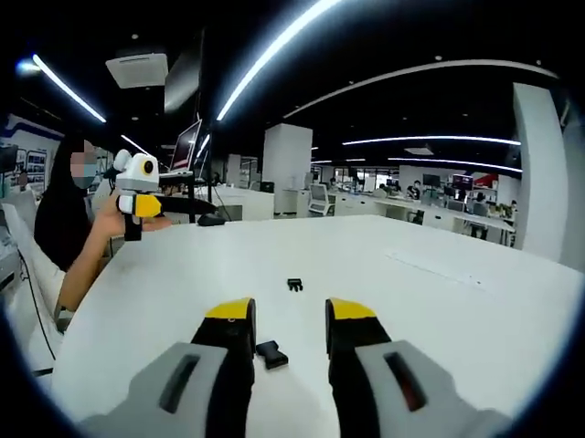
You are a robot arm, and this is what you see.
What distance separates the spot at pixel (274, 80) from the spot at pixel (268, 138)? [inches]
93.4 inches
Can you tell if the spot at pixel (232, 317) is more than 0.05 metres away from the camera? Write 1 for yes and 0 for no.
1
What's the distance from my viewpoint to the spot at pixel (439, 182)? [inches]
160.7 inches
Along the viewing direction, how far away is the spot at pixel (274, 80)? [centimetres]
279.0 centimetres
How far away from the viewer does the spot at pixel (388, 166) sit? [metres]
5.192 metres
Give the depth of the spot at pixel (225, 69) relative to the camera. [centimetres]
234.5 centimetres
